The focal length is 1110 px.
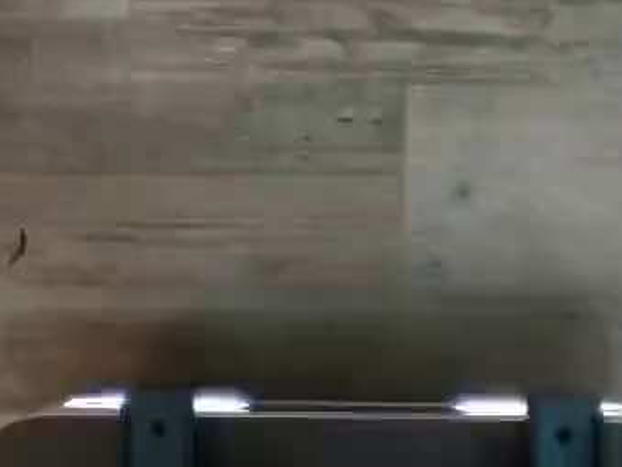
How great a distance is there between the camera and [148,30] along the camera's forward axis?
99.8 centimetres

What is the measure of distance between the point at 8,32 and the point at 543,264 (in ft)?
1.715

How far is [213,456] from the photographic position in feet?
2.124

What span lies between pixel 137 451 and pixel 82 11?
50.3 centimetres

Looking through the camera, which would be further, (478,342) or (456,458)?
(478,342)

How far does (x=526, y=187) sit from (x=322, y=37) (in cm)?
22.7

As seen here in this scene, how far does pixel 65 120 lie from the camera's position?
997mm

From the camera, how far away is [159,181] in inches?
39.27

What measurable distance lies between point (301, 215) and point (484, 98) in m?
0.193

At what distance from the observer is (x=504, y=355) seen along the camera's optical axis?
0.997m

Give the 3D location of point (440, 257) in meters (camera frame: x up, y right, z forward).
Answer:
(-0.022, 0.116, 0.999)

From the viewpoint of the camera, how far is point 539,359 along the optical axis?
998 millimetres

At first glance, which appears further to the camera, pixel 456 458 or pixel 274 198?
pixel 274 198

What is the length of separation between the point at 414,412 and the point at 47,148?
48.6 centimetres

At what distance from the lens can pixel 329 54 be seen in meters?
0.999

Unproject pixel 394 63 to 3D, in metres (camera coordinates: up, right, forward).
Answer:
(0.152, 0.074, 1.000)

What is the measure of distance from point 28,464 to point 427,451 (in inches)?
9.04

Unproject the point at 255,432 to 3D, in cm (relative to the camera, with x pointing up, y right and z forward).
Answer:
(-11.7, -3.2, 64.8)

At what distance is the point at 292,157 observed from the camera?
39.31 inches

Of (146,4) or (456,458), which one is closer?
(456,458)

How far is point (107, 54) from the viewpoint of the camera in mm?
998
